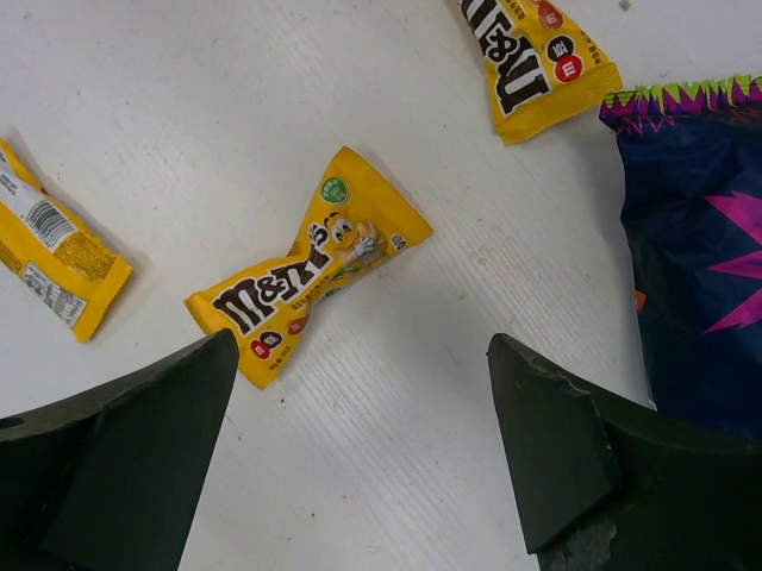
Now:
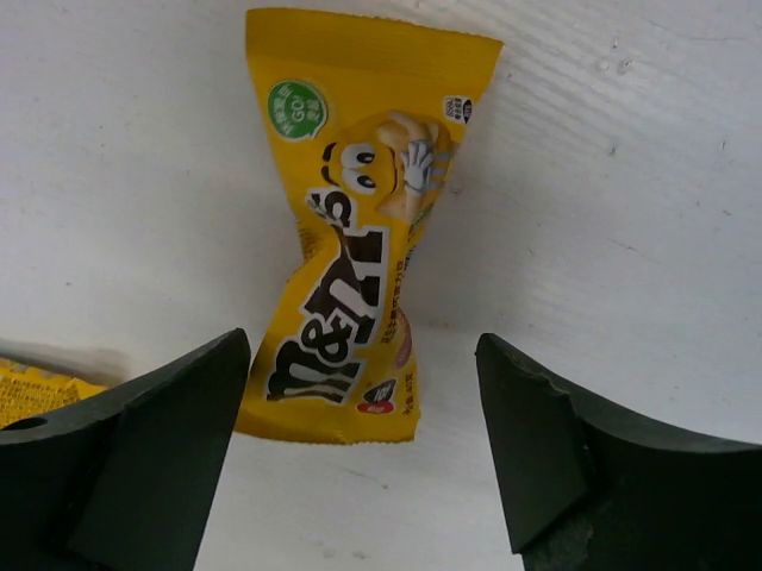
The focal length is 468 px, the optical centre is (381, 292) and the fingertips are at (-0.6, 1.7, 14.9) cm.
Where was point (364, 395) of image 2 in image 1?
[261, 334]
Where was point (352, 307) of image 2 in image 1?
[292, 281]
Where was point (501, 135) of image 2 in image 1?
[415, 263]
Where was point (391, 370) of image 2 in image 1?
[284, 328]
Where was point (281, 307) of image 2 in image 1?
[258, 265]
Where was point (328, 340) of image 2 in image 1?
[269, 288]
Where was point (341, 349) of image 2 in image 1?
[272, 295]
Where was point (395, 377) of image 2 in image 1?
[283, 337]
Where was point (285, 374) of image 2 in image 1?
[235, 293]
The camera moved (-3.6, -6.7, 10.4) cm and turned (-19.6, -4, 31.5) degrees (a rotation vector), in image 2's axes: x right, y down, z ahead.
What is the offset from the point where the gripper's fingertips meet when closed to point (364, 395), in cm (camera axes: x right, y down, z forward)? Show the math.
In image 1: (261, 334)
Lens distortion: small
With the camera's turn undone = (261, 334) rotated by (19.6, 4, -31.5) degrees = (289, 228)
Shift in y = 228 - 395 = -167 px
Pixels from centre = 228 - 292 = -64 px
Depth = (focal length * move down - pixels from centre * move ahead) / shift = (468 * (-6.7) - (-64) * 10.4) / (-167) = (-3135.6 - (-665.6)) / (-167) = -2470 / (-167) = 14.8 cm
Right of the camera = (x - centre x) * depth / focal length = (364 - 381) * 14.8 / 468 = -0.5 cm
Down from the camera = (y - centre y) * depth / focal length = (395 - 292) * 14.8 / 468 = 3.3 cm
Offset = (right, down, depth) - fingertips = (-0.5, 3.3, 14.8) - (-0.6, 1.7, 14.9) = (0.1, 1.6, -0.1) cm
Between the fingers? yes
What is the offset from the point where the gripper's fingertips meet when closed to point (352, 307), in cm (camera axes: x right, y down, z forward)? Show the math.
In image 1: (292, 281)
Lens distortion: small
With the camera's turn undone = (292, 281) rotated by (19.6, 4, -31.5) degrees = (284, 165)
Shift in y = 165 - 307 = -142 px
Pixels from centre = 165 - 292 = -127 px
Depth = (focal length * move down - pixels from centre * move ahead) / shift = (468 * (-6.7) - (-127) * 10.4) / (-142) = (-3135.6 - (-1320.8)) / (-142) = -1814.8 / (-142) = 12.8 cm
Right of the camera = (x - centre x) * depth / focal length = (352 - 381) * 12.8 / 468 = -0.8 cm
Down from the camera = (y - centre y) * depth / focal length = (307 - 292) * 12.8 / 468 = 0.4 cm
Offset = (right, down, depth) - fingertips = (-0.8, 0.4, 12.8) - (-0.6, 1.7, 14.9) = (-0.2, -1.3, -2.1) cm
Between the fingers? no
